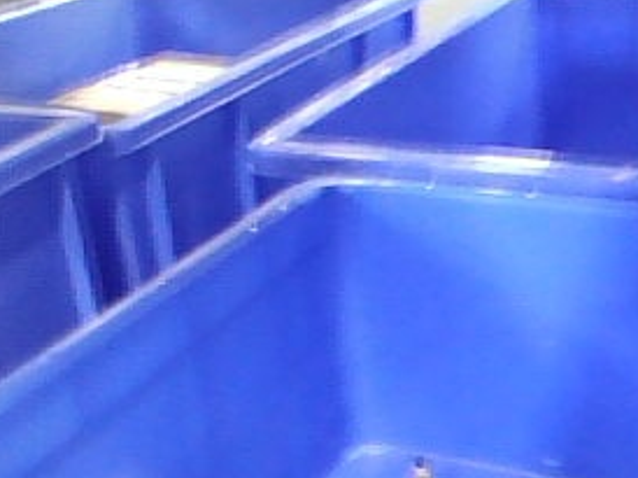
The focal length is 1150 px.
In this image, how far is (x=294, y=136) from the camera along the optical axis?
64.0 cm

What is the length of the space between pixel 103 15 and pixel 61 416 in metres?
0.694

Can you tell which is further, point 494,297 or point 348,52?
point 348,52

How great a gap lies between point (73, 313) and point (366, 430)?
0.175 metres

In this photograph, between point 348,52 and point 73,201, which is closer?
point 73,201

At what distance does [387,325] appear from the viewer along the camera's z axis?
1.985 ft

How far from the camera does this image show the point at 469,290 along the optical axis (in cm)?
57.5

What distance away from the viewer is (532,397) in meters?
0.576

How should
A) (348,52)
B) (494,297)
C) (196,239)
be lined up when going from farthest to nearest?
(348,52), (196,239), (494,297)

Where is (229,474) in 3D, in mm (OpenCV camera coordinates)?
(-41, 109, 536)

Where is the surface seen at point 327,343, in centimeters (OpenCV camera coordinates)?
(0.4, 5.5, 60.4)

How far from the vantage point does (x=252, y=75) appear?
2.543ft

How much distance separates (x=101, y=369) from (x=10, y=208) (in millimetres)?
190

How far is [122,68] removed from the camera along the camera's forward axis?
1.088 m

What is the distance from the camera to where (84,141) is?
64.8 centimetres

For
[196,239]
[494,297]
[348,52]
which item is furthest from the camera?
[348,52]

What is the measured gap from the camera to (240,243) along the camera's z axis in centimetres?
53.6

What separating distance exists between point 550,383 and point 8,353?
0.925ft

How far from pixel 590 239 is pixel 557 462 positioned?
120 millimetres

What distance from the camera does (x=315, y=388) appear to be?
595mm

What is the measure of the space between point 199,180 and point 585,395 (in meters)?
0.280

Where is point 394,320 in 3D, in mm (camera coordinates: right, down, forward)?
(40, 43, 602)

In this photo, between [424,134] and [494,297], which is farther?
[424,134]
